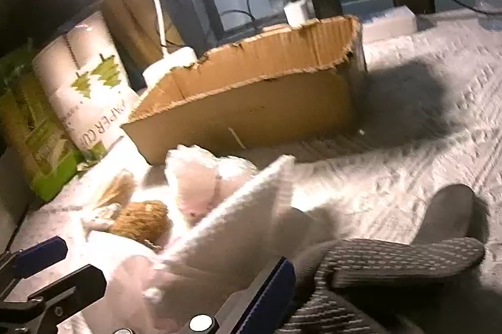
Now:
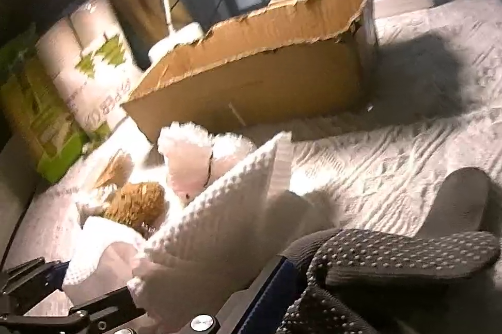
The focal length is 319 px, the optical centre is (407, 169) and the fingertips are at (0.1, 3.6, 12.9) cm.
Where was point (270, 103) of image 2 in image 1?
[268, 127]
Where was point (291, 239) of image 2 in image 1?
[297, 250]
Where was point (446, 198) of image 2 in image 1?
[435, 212]
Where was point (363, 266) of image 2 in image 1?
[367, 269]
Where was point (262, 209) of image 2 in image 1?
[270, 225]
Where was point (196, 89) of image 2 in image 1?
[197, 113]
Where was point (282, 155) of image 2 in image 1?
[287, 176]
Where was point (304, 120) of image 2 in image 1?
[301, 143]
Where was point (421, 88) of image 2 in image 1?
[408, 113]
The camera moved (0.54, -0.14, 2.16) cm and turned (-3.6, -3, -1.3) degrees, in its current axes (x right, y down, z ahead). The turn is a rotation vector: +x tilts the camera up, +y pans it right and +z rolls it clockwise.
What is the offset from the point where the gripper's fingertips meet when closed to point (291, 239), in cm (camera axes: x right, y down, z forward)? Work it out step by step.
In image 1: (297, 250)
Lens distortion: small
Without the rotation = (297, 250) rotated by (3.6, 3, 1.3) degrees = (315, 226)
Shift in x = 315 − 291 = 24 px
Pixels from centre = 315 − 407 = -92 px
Depth = (focal length × move right − pixels from centre × move ahead) / shift = (319 × 0.54 − (-92) × 2.16) / 24 = (172.26 − (-198.72)) / 24 = 370.98 / 24 = 15.5 cm
Right of the camera ≈ -6.1 cm
Down from the camera ≈ 3.6 cm
From the fingertips = (right, down, depth) − fingertips = (-6.1, 3.6, 15.5) − (0.1, 3.6, 12.9) = (-6.2, 0.0, 2.6) cm
Between the fingers? no
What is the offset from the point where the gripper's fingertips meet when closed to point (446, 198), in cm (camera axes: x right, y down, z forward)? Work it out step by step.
In image 1: (435, 212)
Lens distortion: small
Without the rotation = (435, 212) rotated by (3.6, 3, 1.3) degrees = (451, 193)
Shift in x = 451 − 446 = 5 px, too small to triangulate
Depth by eye ≈ 16.0 cm
Right of the camera = (x − centre x) × depth / focal length = (446 − 407) × 16.0 / 319 = 2.0 cm
Down from the camera = (y − centre y) × depth / focal length = (198 − 169) × 16.0 / 319 = 1.5 cm
From the fingertips = (right, down, depth) − fingertips = (2.0, 1.5, 16.0) − (0.1, 3.6, 12.9) = (1.9, -2.1, 3.1) cm
Between the fingers? no
